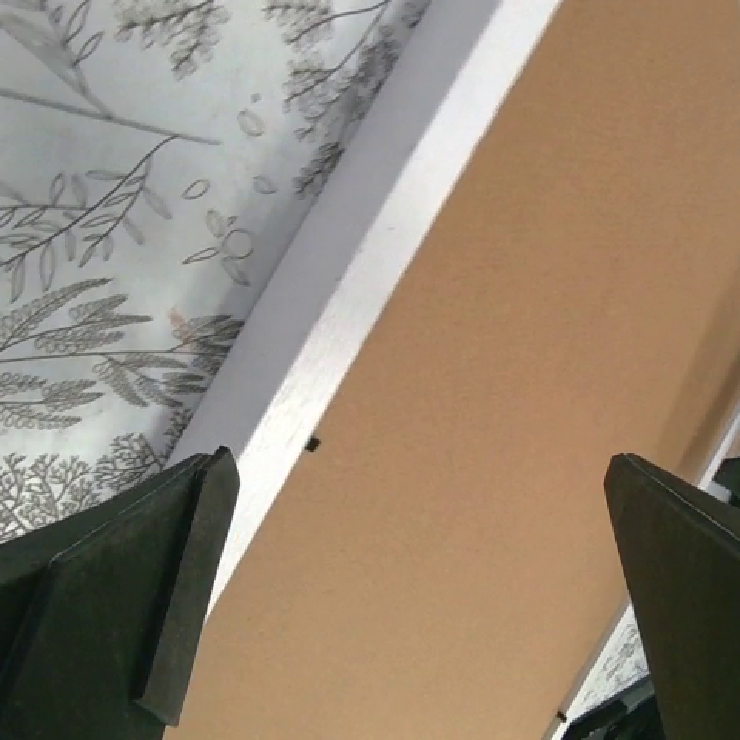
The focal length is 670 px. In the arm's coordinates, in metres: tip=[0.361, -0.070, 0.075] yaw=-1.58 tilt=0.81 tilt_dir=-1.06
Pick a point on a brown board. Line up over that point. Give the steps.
Brown board: pixel (603, 284)
Where the gripper would land: (319, 395)
Gap right in the image: about 0.133 m
Gap up in the image: about -0.004 m
Image right, in the arm's axes = (cos(yaw), sin(yaw)) = (cos(-1.58), sin(-1.58)) = (-0.009, -1.000)
Image up, in the arm's axes = (-sin(yaw), cos(yaw)) = (1.000, -0.009)
Move = gap right * image right + gap up * image up = 0.133 * (-0.009, -1.000) + (-0.004) * (1.000, -0.009) = (-0.005, -0.133) m
Target = tip + move = (0.361, -0.070) + (-0.005, -0.133) = (0.356, -0.203) m
Distance to move = sqrt((-0.005)^2 + (-0.133)^2) = 0.133 m
Already lined up (within 0.02 m)? 0.133 >= 0.02, so no
